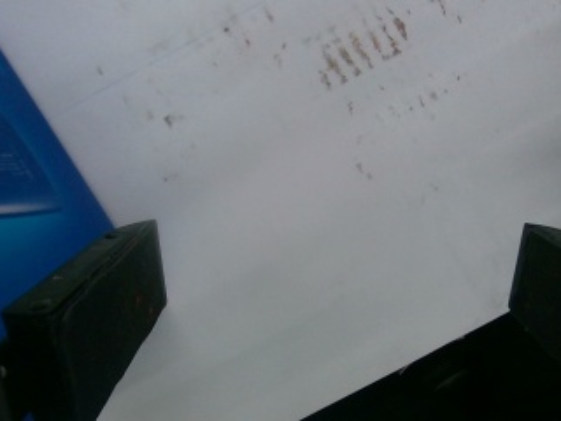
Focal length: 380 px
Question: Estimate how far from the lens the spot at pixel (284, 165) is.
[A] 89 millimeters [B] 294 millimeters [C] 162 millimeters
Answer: B

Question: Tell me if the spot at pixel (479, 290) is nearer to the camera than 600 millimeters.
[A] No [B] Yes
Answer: B

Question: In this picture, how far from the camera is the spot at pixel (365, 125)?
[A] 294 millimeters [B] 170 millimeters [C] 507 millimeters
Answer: A

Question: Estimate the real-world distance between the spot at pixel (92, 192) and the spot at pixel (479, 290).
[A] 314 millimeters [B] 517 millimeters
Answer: A

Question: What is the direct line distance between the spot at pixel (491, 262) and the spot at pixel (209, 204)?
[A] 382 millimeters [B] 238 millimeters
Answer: B

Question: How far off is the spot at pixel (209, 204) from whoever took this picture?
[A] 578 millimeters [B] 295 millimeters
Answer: B

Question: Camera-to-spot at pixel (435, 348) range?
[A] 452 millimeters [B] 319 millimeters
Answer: B

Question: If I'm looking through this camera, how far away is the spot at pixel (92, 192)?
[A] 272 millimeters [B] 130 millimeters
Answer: A

